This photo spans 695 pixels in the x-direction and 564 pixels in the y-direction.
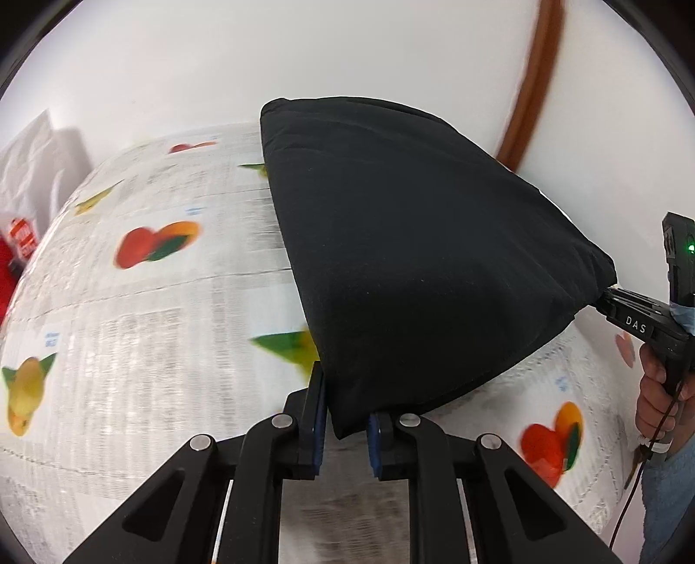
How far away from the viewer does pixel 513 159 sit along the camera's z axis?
1.802 ft

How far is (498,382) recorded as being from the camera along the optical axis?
15.2 cm

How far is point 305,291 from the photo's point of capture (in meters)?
0.11

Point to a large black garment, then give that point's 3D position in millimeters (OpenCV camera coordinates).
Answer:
[417, 243], at (35, -27, 123)

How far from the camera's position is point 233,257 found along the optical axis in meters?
0.19

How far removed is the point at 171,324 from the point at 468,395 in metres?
0.19

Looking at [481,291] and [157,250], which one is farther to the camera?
[157,250]

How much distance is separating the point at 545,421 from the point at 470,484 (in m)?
0.14

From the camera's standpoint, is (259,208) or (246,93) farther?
(246,93)

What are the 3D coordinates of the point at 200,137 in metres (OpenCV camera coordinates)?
(-0.251, -0.283, 0.354)

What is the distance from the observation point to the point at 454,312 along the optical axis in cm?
10.7

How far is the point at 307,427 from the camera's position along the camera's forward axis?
0.07 meters

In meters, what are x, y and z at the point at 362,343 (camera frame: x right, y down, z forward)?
(0.007, 0.016, 0.098)

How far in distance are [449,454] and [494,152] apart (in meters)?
0.78

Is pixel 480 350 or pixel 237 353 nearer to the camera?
pixel 480 350

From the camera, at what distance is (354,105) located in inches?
9.48

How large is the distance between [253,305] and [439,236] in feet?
0.39

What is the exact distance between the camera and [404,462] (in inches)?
2.55
